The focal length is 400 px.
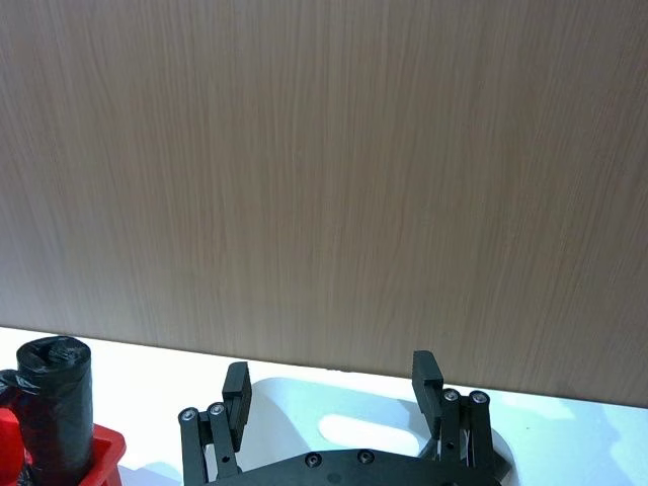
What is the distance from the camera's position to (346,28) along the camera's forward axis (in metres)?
0.34

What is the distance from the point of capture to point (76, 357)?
0.26 meters

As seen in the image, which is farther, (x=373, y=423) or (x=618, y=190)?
(x=618, y=190)

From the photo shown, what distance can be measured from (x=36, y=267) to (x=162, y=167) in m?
0.23

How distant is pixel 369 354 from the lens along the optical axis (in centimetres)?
47.3

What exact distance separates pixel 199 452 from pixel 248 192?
312 mm

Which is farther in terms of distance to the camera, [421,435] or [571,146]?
[571,146]

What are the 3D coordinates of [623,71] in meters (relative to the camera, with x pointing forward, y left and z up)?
(0.315, -0.240, 0.137)

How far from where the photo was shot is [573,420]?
1.397 ft

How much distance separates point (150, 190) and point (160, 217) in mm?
31

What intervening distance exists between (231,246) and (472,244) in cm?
25.3

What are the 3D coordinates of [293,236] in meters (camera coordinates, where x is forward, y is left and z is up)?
(0.423, 0.031, 0.008)

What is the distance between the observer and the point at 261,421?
0.979 feet

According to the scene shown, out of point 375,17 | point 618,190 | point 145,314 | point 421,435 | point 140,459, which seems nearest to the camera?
point 421,435

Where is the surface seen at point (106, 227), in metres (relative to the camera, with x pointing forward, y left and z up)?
(0.452, 0.246, 0.019)

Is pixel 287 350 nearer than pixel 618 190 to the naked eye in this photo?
No

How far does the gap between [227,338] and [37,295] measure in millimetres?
254

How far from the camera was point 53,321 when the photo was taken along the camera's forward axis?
1.723 ft

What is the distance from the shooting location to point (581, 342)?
1.374ft

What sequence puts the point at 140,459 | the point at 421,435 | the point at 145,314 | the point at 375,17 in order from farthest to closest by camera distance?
1. the point at 145,314
2. the point at 140,459
3. the point at 375,17
4. the point at 421,435

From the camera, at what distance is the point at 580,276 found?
0.39 m

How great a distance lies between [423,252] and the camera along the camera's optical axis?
40.8cm

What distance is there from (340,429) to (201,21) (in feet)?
1.20
